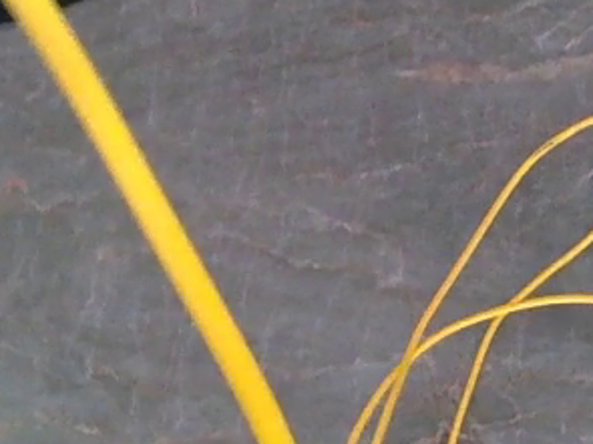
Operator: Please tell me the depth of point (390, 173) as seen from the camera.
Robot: 352 millimeters
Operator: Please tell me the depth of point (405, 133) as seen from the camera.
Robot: 357 millimeters
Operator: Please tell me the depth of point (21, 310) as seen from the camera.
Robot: 406 millimeters
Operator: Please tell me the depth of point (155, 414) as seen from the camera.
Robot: 353 millimeters
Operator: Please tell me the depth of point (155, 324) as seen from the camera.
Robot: 371 millimeters
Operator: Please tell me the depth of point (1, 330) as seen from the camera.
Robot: 405 millimeters
